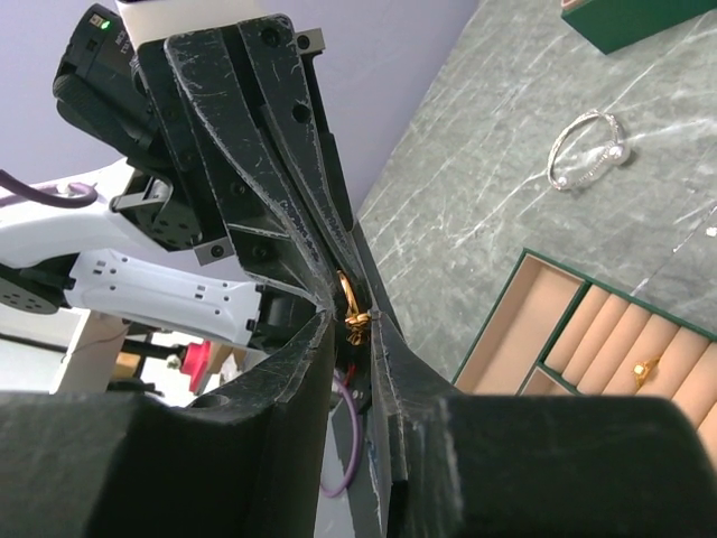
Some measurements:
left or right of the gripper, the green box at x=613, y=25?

right

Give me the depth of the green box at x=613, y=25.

about 0.342 m

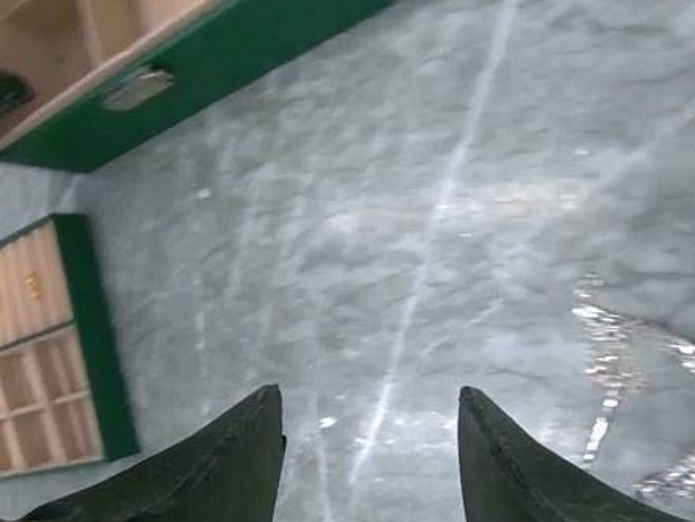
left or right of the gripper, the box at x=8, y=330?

left

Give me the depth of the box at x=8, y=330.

about 0.410 m

